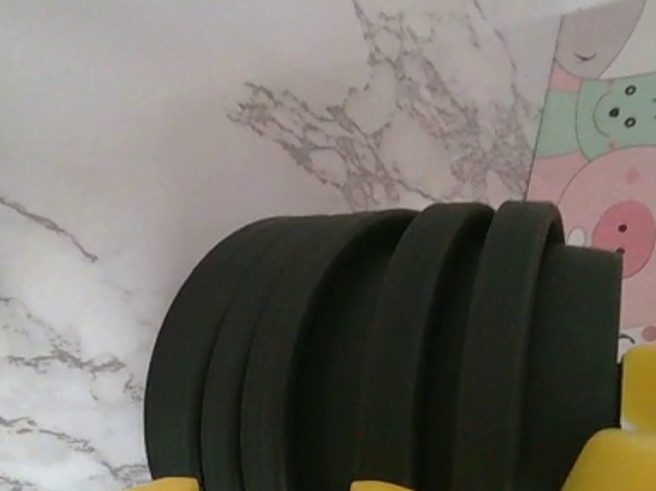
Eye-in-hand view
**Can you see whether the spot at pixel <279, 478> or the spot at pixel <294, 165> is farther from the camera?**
The spot at pixel <294, 165>

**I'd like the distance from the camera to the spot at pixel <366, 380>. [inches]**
~4.3 in

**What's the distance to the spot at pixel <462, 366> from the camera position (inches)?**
~4.2 in

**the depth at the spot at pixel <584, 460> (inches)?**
~3.7 in

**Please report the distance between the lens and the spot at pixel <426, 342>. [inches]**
~4.3 in

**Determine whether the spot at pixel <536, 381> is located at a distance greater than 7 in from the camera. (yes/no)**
No

